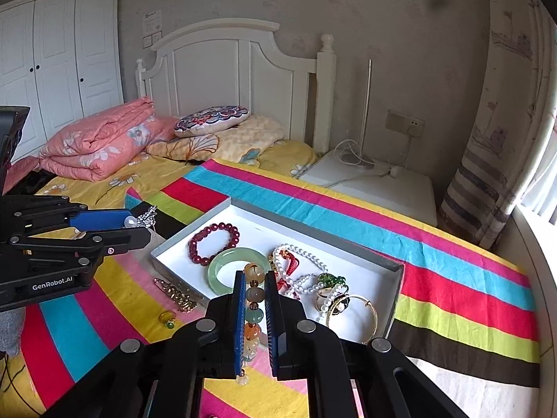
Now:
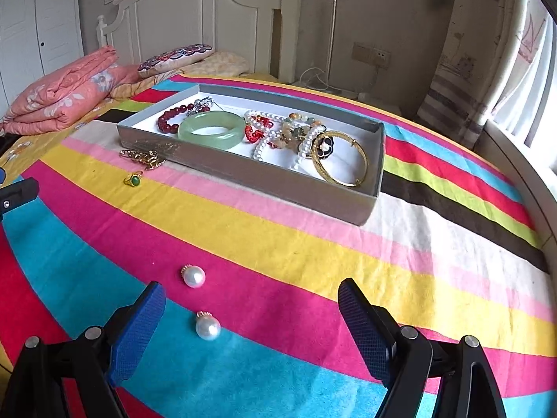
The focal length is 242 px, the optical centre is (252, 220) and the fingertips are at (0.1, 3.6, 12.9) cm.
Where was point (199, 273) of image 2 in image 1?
out of view
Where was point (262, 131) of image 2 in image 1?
[286, 280]
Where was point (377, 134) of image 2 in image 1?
[395, 277]
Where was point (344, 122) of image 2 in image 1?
[366, 260]
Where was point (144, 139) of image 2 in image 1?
[177, 281]
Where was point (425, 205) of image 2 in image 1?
[421, 357]
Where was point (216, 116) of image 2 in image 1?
[245, 254]
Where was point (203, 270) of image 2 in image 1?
out of view
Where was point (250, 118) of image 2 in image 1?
[277, 256]
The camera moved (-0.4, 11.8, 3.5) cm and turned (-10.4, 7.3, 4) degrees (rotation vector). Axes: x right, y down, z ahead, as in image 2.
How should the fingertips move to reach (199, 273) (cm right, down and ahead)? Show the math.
In image 1: out of view, so can't triangulate
Estimated depth ≈ 14.3 cm
Right of the camera ≈ -3.3 cm
Down from the camera ≈ 3.3 cm
From the fingertips = (right, down, depth) − fingertips = (-3.3, 3.3, 14.3) − (0.1, 3.6, 12.9) = (-3.4, -0.3, 1.4) cm
Would the fingertips close on that exact spot? maybe
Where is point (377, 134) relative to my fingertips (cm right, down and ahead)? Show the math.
In image 1: (395, 277)
Lens distortion: too large to triangulate
Estimated depth ≈ 26.5 cm
Right of the camera ≈ 15.8 cm
Down from the camera ≈ -10.9 cm
From the fingertips = (right, down, depth) − fingertips = (15.8, -10.9, 26.5) − (0.1, 3.6, 12.9) = (15.7, -14.5, 13.6) cm
Would the fingertips close on that exact spot? no
